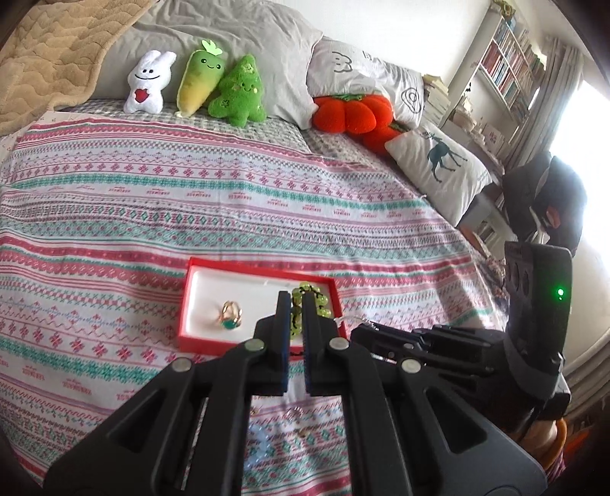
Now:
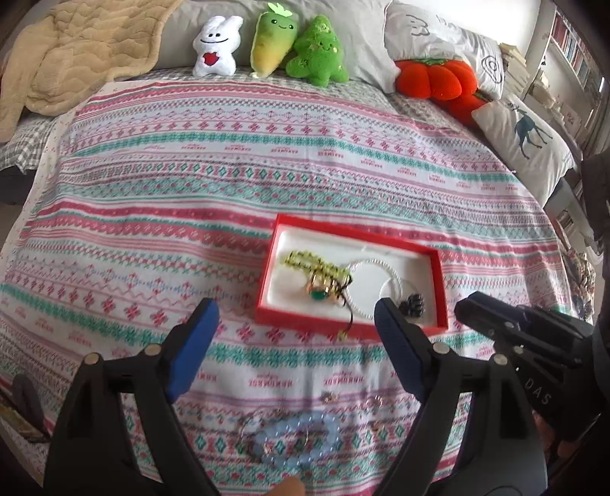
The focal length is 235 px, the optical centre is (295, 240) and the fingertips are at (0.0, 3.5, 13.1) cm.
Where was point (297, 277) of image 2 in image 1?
[211, 310]
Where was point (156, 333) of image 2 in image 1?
[99, 363]
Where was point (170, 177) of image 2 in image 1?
[100, 220]
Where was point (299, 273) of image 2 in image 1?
[211, 307]
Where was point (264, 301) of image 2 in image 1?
[183, 331]
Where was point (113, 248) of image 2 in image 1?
[54, 287]
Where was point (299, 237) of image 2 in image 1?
[210, 276]
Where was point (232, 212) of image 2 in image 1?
[153, 254]
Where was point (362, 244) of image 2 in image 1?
[265, 279]
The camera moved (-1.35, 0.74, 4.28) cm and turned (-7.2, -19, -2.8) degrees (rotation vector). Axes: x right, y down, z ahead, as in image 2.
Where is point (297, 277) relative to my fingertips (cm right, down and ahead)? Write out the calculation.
Match in image 1: (211, 310)
Lens distortion: small
Corrected for the turn = (211, 310) rotated by (7.2, 19, 2.8) degrees = (291, 274)
Shift in x = 291 - 297 = -6 px, too small to triangulate
Depth ≈ 20.4 cm
Right of the camera = (x - centre x) * depth / focal length = (297 - 295) * 20.4 / 235 = 0.2 cm
Down from the camera = (y - centre y) * depth / focal length = (277 - 240) * 20.4 / 235 = 3.2 cm
Offset = (right, down, depth) - fingertips = (0.2, 3.2, 20.4) - (0.0, 3.5, 13.1) = (0.2, -0.3, 7.3) cm
Between the fingers? no
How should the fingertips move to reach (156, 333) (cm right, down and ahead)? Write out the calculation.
Match in image 1: (99, 363)
Lens distortion: too large to triangulate
Depth ≈ 17.0 cm
Right of the camera ≈ -12.3 cm
Down from the camera ≈ 8.2 cm
Offset = (right, down, depth) - fingertips = (-12.3, 8.2, 17.0) - (0.0, 3.5, 13.1) = (-12.3, 4.7, 3.9) cm
Between the fingers? no
